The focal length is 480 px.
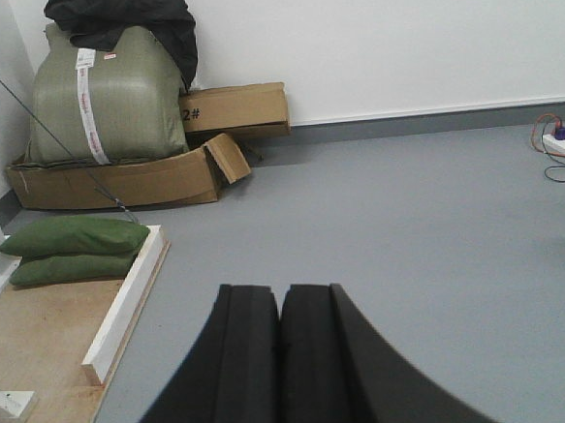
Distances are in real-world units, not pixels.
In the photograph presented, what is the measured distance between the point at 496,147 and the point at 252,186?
1.142 meters

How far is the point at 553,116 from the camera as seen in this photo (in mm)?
2359

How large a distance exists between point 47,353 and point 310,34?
1699 mm

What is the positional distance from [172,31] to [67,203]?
881 mm

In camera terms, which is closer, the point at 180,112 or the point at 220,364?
the point at 220,364

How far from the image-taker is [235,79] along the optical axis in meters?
2.366

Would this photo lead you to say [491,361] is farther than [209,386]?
Yes

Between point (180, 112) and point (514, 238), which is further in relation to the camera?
point (180, 112)

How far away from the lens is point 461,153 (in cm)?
222.3

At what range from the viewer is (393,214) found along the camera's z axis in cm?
184.7

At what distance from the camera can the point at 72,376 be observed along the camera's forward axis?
1.308m

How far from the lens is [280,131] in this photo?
2199 millimetres

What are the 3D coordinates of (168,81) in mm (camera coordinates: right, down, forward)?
(-478, -544, 1991)

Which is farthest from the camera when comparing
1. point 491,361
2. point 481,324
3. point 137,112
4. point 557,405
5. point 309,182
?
point 309,182

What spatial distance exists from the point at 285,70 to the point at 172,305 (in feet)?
4.337

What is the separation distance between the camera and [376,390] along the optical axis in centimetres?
9.1

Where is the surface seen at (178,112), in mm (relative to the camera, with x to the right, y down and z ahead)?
(-437, -417, 2007)

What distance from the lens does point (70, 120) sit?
1.881 metres

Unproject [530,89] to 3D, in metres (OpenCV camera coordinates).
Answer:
(1.200, -0.593, 2.329)

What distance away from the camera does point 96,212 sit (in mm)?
2133

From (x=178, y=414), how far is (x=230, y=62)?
7.789 ft

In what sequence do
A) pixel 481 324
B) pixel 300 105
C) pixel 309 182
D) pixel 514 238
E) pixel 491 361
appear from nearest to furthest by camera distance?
pixel 491 361
pixel 481 324
pixel 514 238
pixel 309 182
pixel 300 105

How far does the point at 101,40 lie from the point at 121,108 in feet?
1.125
